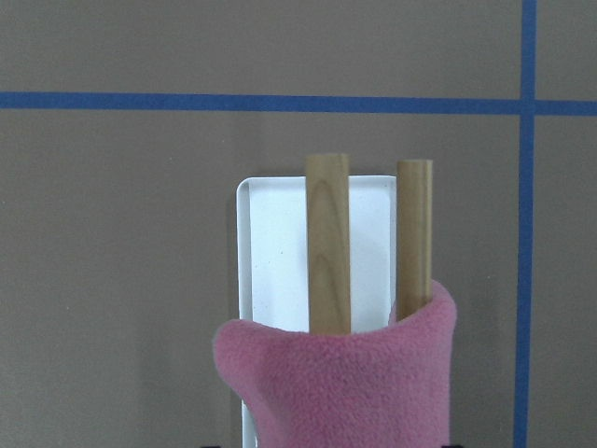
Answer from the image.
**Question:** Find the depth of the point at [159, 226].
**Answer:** From the viewpoint of this photo, the point at [159, 226] is 27.1 cm away.

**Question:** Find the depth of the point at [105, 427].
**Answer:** Seen from the camera, the point at [105, 427] lies at a depth of 27.5 cm.

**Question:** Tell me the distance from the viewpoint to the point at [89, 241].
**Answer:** Measured from the camera, the point at [89, 241] is 26.8 cm away.

